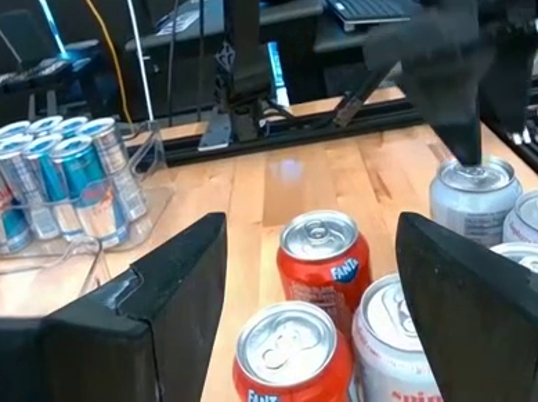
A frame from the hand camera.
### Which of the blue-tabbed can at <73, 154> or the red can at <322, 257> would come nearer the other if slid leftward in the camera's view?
the red can

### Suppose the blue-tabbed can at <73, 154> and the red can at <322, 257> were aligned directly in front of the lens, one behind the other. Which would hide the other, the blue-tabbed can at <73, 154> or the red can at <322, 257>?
the red can

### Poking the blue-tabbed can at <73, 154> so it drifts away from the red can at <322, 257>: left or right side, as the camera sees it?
right

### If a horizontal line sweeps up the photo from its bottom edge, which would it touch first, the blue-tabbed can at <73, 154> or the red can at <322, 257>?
the red can

